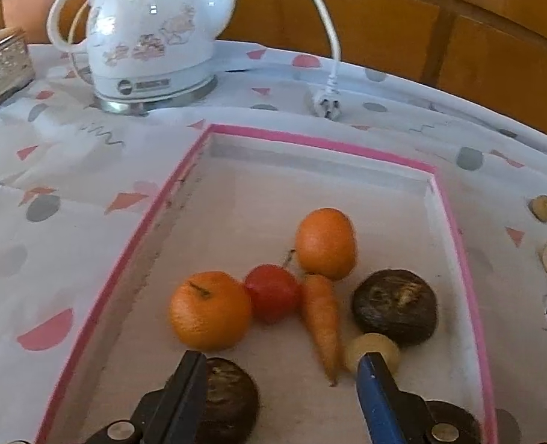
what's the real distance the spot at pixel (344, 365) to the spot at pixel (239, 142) About 7.5 in
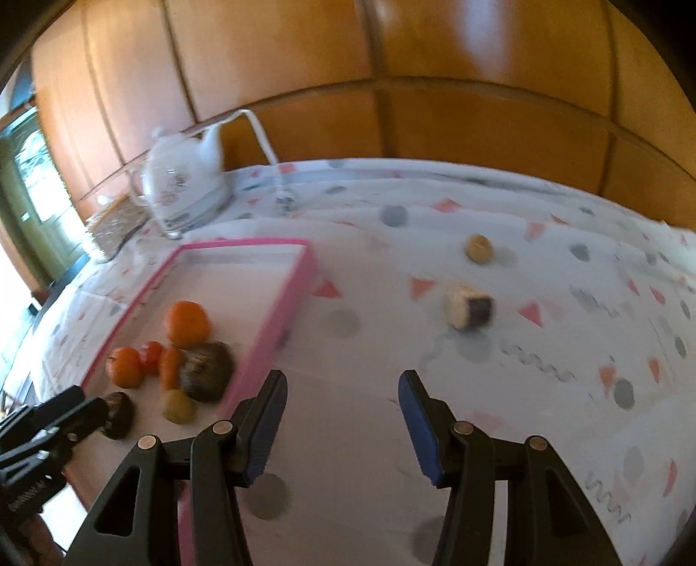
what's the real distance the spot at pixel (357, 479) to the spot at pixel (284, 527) About 2.1 in
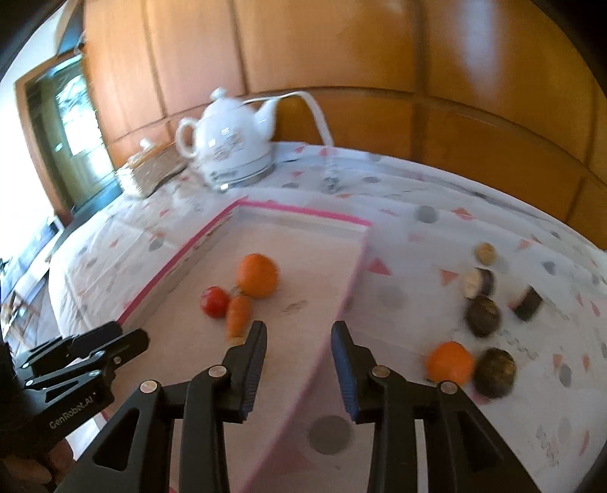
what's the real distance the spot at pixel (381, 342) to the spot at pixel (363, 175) About 12.1 in
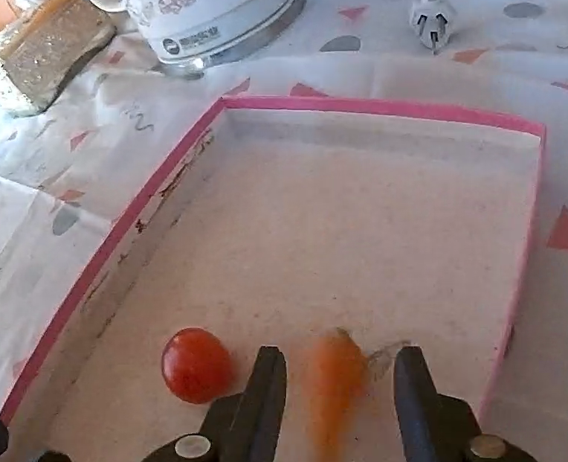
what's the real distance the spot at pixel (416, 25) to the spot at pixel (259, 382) About 10.6 in
